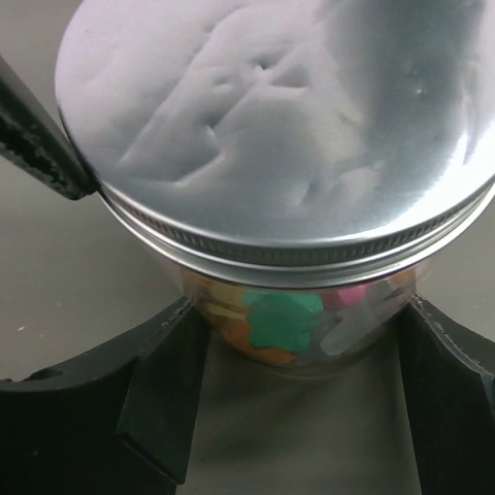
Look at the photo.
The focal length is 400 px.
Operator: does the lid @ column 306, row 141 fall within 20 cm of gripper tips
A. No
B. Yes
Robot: B.
